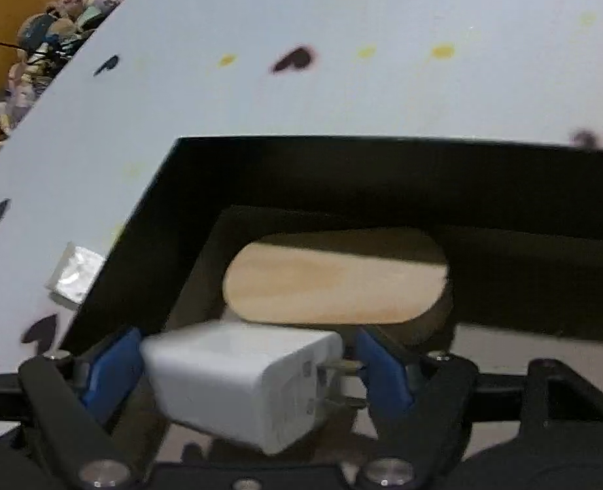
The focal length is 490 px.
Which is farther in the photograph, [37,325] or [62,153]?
[62,153]

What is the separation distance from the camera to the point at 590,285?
16.2 centimetres

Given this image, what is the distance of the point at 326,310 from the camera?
173 millimetres

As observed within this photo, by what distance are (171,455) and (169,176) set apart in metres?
0.109

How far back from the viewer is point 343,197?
7.17 inches

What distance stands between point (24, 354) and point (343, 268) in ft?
0.635

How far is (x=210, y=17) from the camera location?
399 mm

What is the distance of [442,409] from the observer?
3.00 inches

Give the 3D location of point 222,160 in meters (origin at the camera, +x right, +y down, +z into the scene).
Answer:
(-0.031, -0.033, 0.187)

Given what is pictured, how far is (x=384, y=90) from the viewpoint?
0.872ft

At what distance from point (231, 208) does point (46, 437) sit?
158 millimetres

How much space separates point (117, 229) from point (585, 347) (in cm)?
25.2

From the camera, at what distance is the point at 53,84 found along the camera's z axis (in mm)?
451

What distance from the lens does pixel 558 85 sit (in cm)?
22.3

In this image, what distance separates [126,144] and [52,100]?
0.178 meters

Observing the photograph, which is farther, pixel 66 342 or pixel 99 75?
pixel 99 75

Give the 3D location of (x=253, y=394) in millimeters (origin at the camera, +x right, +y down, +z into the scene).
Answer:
(-11, 36, 113)

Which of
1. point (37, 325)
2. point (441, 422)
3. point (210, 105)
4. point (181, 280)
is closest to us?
point (441, 422)

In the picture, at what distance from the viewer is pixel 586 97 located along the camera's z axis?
21.2 cm

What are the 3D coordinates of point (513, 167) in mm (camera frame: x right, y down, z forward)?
(65, -22, 138)

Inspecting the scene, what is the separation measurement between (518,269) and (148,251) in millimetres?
143

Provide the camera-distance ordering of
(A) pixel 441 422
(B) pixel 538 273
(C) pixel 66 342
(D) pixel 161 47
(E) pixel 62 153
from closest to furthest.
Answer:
(A) pixel 441 422 → (C) pixel 66 342 → (B) pixel 538 273 → (E) pixel 62 153 → (D) pixel 161 47

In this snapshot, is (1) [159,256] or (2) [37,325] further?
(2) [37,325]
